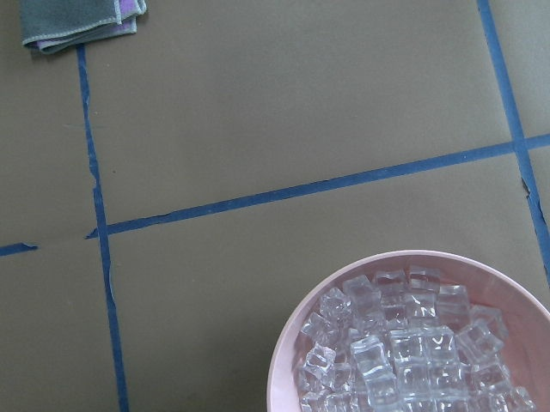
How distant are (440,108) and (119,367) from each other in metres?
0.396

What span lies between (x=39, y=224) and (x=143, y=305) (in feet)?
0.473

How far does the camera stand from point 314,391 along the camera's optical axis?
12.26 inches

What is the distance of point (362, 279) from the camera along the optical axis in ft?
0.983

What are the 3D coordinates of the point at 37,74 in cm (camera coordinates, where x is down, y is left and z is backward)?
(-14.4, 26.3, -43.6)

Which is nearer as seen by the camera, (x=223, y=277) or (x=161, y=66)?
(x=223, y=277)

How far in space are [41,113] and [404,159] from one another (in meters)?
0.382

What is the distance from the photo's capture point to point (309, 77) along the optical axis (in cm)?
38.9

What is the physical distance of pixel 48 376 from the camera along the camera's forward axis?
15.76 inches

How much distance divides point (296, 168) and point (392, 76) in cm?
12.6

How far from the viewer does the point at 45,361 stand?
1.319ft

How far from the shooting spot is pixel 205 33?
16.16 inches

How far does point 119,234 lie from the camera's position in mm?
403

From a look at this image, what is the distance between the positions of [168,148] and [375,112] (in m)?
0.207

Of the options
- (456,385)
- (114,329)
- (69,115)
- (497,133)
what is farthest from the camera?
(69,115)

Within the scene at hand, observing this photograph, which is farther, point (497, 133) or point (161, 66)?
point (161, 66)

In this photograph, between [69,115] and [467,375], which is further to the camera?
[69,115]

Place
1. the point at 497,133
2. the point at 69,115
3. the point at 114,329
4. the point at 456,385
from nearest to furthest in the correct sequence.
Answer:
the point at 456,385, the point at 497,133, the point at 114,329, the point at 69,115

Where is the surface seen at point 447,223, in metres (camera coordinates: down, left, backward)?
(0.017, -0.154, -0.357)

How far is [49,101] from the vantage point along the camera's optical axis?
0.430 meters

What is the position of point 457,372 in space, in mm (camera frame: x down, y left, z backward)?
(123, -134, -292)

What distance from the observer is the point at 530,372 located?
0.288 meters

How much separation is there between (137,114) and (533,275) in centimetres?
40.4
